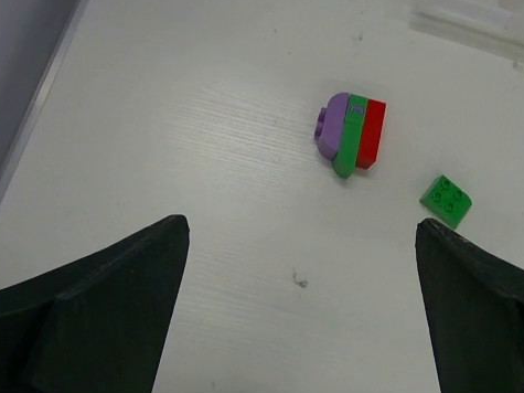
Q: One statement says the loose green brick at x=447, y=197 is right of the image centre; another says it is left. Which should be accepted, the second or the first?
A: the first
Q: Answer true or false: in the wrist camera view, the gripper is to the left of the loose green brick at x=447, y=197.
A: true
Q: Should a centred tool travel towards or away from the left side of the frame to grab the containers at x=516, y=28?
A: away from
